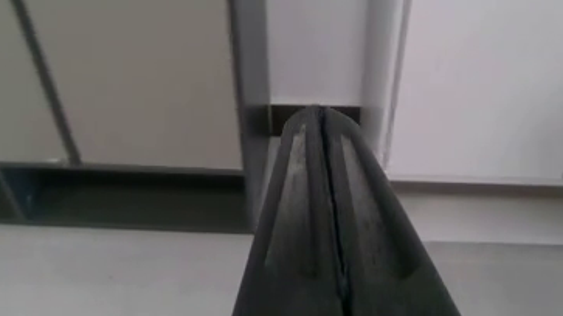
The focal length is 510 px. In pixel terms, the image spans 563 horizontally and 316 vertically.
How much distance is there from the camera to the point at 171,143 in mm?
676

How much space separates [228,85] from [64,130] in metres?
0.240

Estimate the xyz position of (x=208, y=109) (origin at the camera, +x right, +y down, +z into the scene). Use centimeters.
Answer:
(-9.2, -6.0, 63.5)

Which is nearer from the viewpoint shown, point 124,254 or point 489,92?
point 489,92

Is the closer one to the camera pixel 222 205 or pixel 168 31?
pixel 168 31

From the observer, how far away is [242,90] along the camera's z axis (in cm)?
61.5

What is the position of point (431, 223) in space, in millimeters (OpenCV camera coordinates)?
(227, 101, 782)

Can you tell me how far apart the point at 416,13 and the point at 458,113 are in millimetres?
147

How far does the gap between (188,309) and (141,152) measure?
0.735 ft

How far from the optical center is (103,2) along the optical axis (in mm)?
557

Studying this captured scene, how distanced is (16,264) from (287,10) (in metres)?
0.578

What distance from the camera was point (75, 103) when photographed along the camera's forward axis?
64.7 centimetres

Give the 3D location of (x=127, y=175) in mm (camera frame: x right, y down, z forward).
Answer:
(-251, 29, 833)

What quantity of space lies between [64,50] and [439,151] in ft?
1.571

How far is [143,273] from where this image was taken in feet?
2.460

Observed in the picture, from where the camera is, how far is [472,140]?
2.121 ft

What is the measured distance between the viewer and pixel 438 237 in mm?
771

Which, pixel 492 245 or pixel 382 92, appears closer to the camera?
pixel 382 92

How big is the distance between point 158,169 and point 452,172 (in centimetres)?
39.7

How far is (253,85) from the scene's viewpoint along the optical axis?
69.9 cm

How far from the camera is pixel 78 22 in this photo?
1.884 feet
